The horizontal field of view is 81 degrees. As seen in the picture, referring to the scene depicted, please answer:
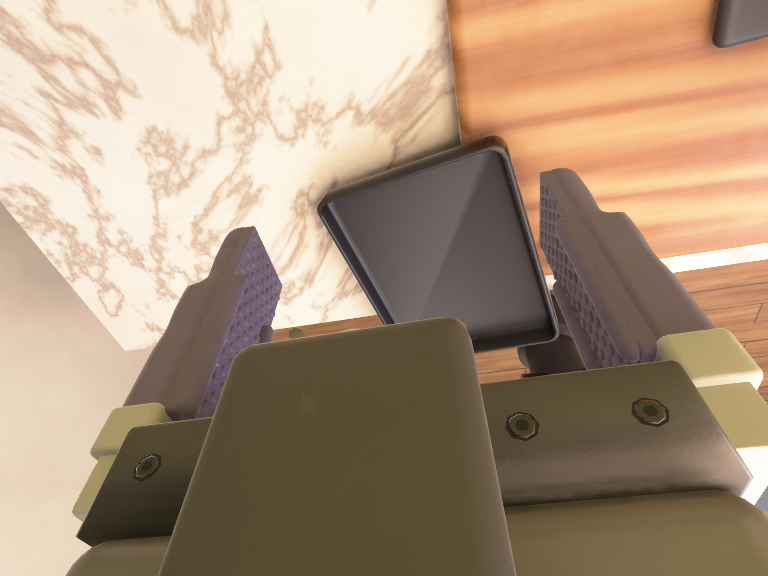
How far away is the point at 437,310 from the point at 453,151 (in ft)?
0.70

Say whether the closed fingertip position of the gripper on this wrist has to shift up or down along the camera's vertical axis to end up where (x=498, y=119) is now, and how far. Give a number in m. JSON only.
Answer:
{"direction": "up", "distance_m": 0.135}

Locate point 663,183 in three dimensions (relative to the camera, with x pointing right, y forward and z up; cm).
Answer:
(27.8, 44.8, 10.4)

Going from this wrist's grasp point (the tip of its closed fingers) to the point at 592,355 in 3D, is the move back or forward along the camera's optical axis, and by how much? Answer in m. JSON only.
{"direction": "back", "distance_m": 0.045}

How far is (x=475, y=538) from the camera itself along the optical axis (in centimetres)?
3.6

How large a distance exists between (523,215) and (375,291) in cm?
20.3

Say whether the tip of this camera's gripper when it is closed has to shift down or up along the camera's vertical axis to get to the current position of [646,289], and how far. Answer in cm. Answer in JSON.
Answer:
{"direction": "down", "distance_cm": 1.9}

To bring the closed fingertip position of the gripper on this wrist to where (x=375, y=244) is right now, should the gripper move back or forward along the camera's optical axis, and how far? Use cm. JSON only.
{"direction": "forward", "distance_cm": 35.9}

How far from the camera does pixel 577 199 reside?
0.12 meters

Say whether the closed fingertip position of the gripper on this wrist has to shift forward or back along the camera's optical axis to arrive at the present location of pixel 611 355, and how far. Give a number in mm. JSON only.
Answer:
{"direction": "back", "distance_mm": 55}

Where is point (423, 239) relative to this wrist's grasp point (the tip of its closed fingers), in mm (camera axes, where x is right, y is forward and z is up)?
(39, 343, 35)

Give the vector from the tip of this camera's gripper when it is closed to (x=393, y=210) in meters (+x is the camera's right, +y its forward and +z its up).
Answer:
(0.005, 0.325, 0.064)

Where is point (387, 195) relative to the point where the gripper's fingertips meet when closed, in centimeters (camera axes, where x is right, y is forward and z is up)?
(-0.1, 31.4, 7.8)

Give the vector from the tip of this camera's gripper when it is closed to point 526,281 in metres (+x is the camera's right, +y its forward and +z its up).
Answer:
(0.157, 0.355, -0.011)

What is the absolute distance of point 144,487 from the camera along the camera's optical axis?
7.2 centimetres

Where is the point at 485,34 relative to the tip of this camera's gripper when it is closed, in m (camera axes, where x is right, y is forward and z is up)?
(0.078, 0.211, 0.188)

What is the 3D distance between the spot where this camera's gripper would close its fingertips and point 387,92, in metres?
0.31

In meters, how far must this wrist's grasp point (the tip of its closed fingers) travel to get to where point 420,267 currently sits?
0.37

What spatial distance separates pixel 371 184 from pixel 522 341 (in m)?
0.27

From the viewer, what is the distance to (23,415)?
2.978 ft
